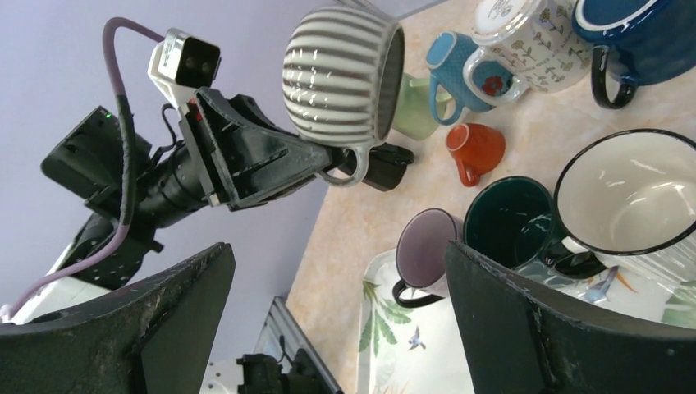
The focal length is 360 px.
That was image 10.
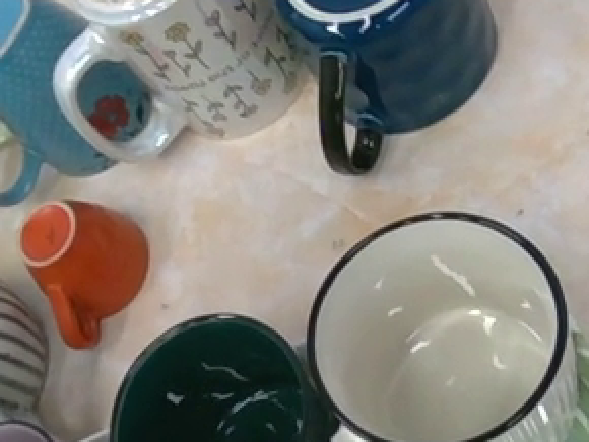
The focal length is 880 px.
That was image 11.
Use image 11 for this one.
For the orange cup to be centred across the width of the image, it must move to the right.
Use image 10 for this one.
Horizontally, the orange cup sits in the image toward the right.
